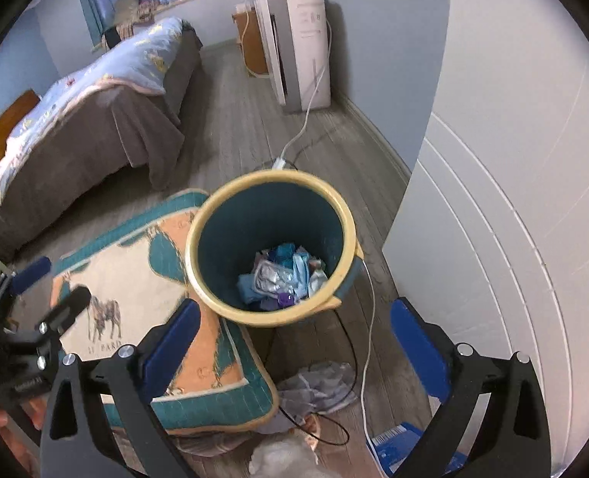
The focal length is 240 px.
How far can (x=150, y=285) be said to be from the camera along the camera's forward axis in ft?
1.157

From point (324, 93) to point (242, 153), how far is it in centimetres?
46.1

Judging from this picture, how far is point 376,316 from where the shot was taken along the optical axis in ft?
1.664

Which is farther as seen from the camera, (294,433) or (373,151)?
(373,151)

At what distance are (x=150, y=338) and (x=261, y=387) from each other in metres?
0.284

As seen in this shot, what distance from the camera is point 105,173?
70.3 cm

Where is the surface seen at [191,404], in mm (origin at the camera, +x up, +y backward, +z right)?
(-229, -244, -142)

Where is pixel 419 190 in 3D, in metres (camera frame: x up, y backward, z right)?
(0.077, -0.334, 0.200)

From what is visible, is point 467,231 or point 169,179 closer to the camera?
point 467,231

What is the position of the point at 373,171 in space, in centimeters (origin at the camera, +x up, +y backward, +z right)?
(22.4, -73.5, 26.4)

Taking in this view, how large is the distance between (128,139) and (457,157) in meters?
0.897

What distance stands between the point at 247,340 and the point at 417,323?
1.081 feet

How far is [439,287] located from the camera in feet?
1.079

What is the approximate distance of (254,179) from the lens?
0.399 metres

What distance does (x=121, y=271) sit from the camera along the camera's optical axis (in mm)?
378

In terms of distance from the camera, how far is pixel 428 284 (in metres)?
0.365

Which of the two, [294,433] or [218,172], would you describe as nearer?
[294,433]

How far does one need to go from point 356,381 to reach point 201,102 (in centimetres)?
154.5

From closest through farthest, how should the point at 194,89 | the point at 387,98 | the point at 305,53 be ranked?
1. the point at 387,98
2. the point at 305,53
3. the point at 194,89

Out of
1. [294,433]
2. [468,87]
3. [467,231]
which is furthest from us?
[294,433]

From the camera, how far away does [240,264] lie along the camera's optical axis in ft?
1.648

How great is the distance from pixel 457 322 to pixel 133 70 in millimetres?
1129

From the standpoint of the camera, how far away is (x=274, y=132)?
2.957ft
